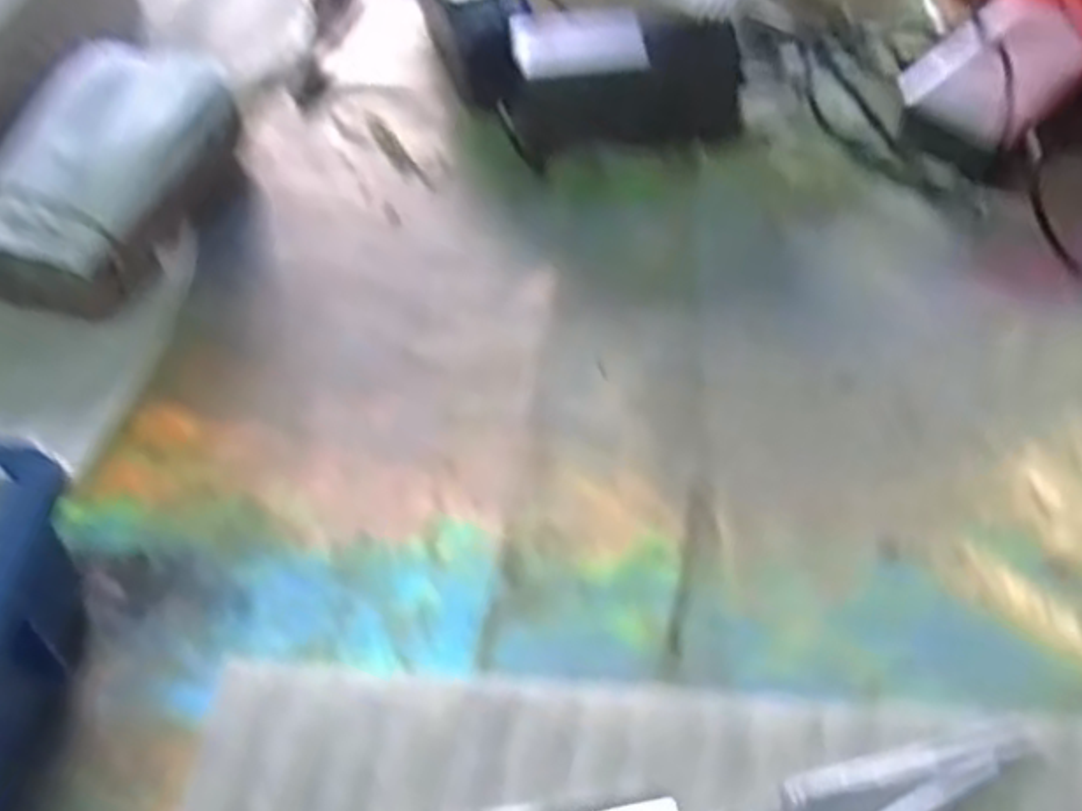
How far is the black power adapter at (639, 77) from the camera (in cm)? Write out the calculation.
Edges: (506, 101), (743, 80)
Actual span ≈ 14.1 cm
Span in the image = sqrt((743 - 506)^2 + (101 - 80)^2) = 238 px
Focal length ≈ 1120 px
Depth = focal length * actual span / span in the image = 1120 * 14.1 / 238 = 66.4 cm
